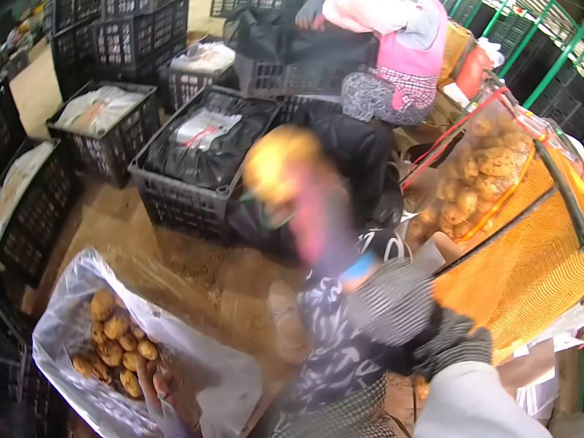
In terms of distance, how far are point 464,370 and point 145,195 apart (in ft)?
3.014

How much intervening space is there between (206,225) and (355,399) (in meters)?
0.657

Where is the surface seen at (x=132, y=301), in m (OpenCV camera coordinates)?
(-0.359, 0.171, 0.476)

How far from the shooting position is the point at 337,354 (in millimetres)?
363

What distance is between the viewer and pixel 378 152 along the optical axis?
88.5cm

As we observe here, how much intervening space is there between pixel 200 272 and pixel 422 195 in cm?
73.8

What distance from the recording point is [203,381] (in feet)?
2.079

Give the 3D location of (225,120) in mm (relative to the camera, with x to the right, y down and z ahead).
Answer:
(-241, -340, 845)

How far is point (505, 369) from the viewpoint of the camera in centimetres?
60.3

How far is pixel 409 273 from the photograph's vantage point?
10.99 inches

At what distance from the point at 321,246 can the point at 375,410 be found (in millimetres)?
336

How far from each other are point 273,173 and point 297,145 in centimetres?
3.8

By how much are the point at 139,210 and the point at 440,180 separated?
3.469 feet

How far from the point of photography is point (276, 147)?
26.9cm

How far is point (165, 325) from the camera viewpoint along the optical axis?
18.07 inches

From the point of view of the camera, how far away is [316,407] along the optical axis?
351mm

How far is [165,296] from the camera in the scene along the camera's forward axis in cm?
76.4

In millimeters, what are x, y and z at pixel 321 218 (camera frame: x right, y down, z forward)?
(32, -1, 283)
